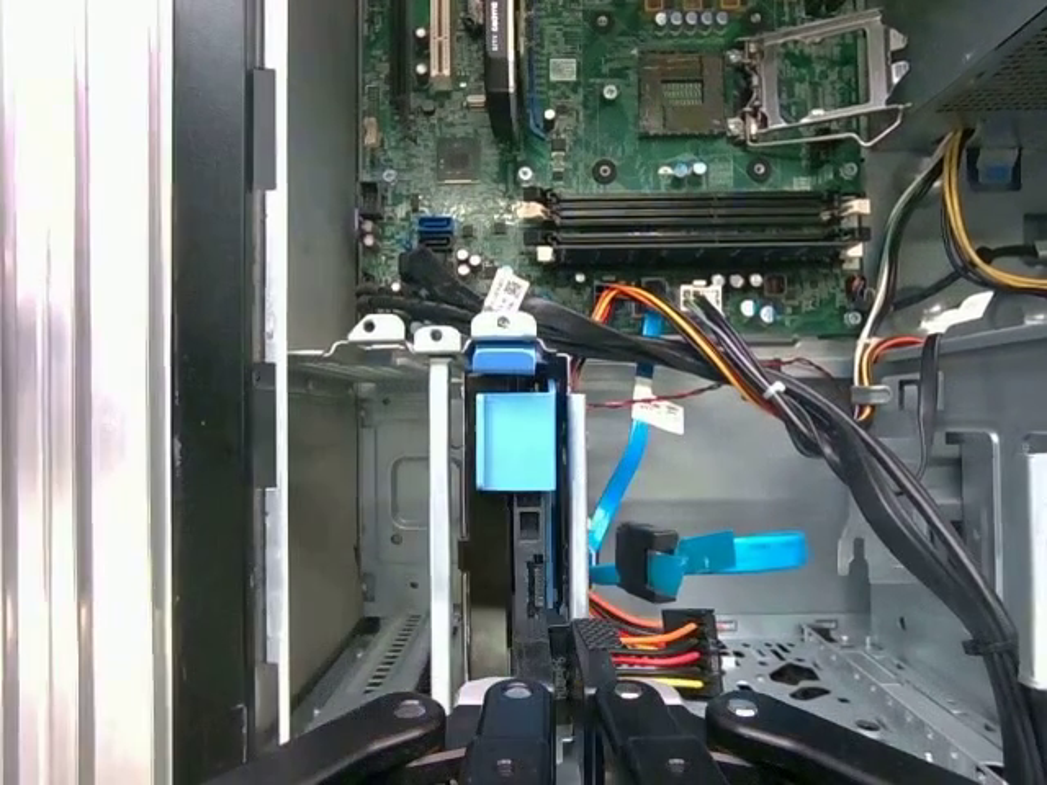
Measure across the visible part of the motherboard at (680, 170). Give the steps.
Real size ~ 24.4 cm
Endpoints: (360, 170), (862, 170)
Apparent size = 862 - 360 = 502 px
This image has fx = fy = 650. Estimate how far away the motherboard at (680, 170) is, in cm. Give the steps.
Depth = focal length * real size / apparent size = 650 * 24.4 / 502 = 31.6 cm
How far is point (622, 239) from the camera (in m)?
0.307
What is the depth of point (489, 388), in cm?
17.7
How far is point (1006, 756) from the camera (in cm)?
18.9
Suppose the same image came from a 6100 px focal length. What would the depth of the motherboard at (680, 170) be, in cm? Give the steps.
Depth = focal length * real size / apparent size = 6100 * 24.4 / 502 = 296.5 cm
